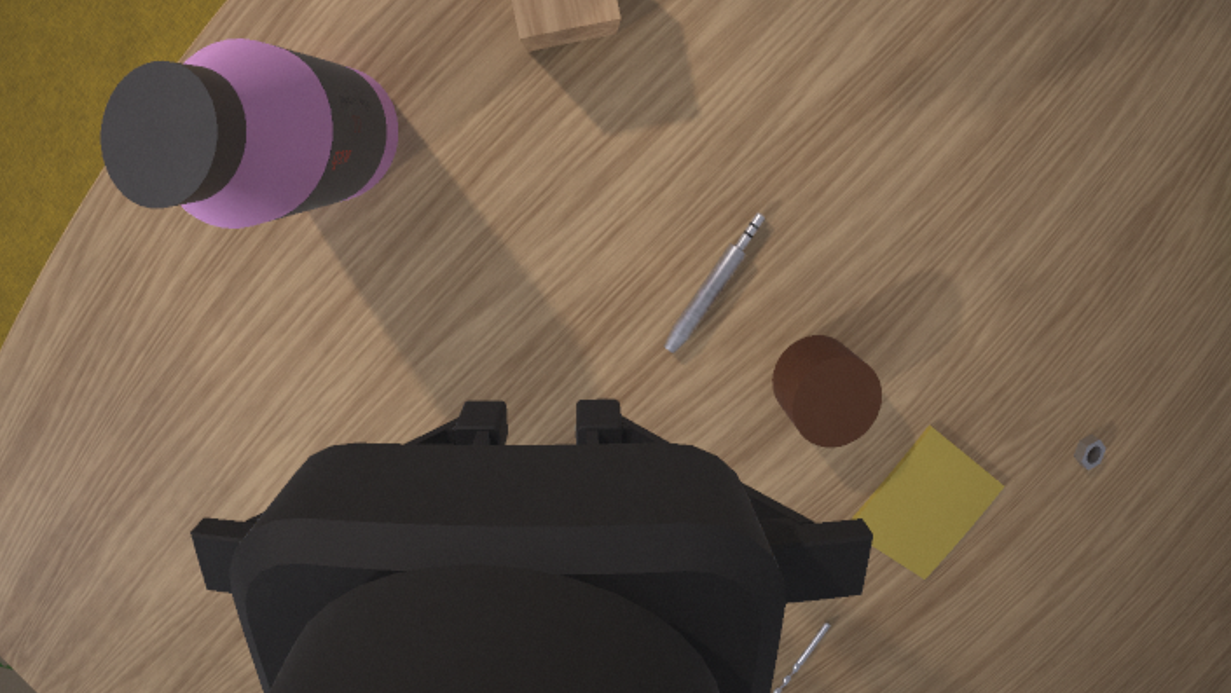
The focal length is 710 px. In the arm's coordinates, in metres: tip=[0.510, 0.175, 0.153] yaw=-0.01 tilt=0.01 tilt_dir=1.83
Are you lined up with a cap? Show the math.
Cap: at (826, 391)
Going straight down, the gripper lands at: (555, 323)
Gap right in the image ≈ 0.088 m
Gap up in the image ≈ -0.018 m
Image right, in the arm's axes = (cos(yaw), sin(yaw)) = (cos(-0.01), sin(-0.01)) = (1.000, -0.010)
Image up, in the arm's axes = (-sin(yaw), cos(yaw)) = (0.010, 1.000)
Move = gap right × image right + gap up × image up = 0.088 × (1.000, -0.010) + (-0.018) × (0.010, 1.000) = (0.088, -0.019) m
New position = tip + move = (0.510, 0.175) + (0.088, -0.019) = (0.598, 0.156) m
Distance to move = √(0.088² + (-0.019)²) = 0.090 m
Lined up (within 0.02 m)? 0.090 ≥ 0.02, so no
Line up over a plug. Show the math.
Plug: at (711, 288)
Going straight down, the gripper lands at: (555, 323)
Gap right in the image ≈ 0.052 m
Gap up in the image ≈ 0.013 m
Image right, in the arm's axes = (cos(yaw), sin(yaw)) = (cos(-0.01), sin(-0.01)) = (1.000, -0.010)
Image up, in the arm's axes = (-sin(yaw), cos(yaw)) = (0.010, 1.000)
Move = gap right × image right + gap up × image up = 0.052 × (1.000, -0.010) + 0.013 × (0.010, 1.000) = (0.052, 0.012) m
New position = tip + move = (0.510, 0.175) + (0.052, 0.012) = (0.562, 0.187) m
Distance to move = √(0.052² + 0.012²) = 0.053 m
Lined up before moving (within 0.02 m)? 0.053 ≥ 0.02, so no
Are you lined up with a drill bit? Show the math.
Drill bit: at (802, 658)
Going straight down, the gripper lands at: (555, 323)
Gap right in the image ≈ 0.104 m
Gap up in the image ≈ -0.154 m
Image right, in the arm's axes = (cos(yaw), sin(yaw)) = (cos(-0.01), sin(-0.01)) = (1.000, -0.010)
Image up, in the arm's axes = (-sin(yaw), cos(yaw)) = (0.010, 1.000)
Move = gap right × image right + gap up × image up = 0.104 × (1.000, -0.010) + (-0.154) × (0.010, 1.000) = (0.102, -0.155) m
New position = tip + move = (0.510, 0.175) + (0.102, -0.155) = (0.612, 0.020) m
Distance to move = √(0.102² + (-0.155)²) = 0.186 m
Lined up (within 0.02 m)? 0.186 ≥ 0.02, so no
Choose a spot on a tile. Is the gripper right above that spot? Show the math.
Tile: at (928, 503)
Going straight down, the gripper lands at: (555, 323)
Gap right in the image ≈ 0.148 m
Gap up in the image ≈ -0.079 m
Image right, in the arm's axes = (cos(yaw), sin(yaw)) = (cos(-0.01), sin(-0.01)) = (1.000, -0.010)
Image up, in the arm's axes = (-sin(yaw), cos(yaw)) = (0.010, 1.000)
Move = gap right × image right + gap up × image up = 0.148 × (1.000, -0.010) + (-0.079) × (0.010, 1.000) = (0.147, -0.080) m
New position = tip + move = (0.510, 0.175) + (0.147, -0.080) = (0.657, 0.095) m
Distance to move = √(0.147² + (-0.080)²) = 0.167 m
Lined up (within 0.02 m)? 0.167 ≥ 0.02, so no
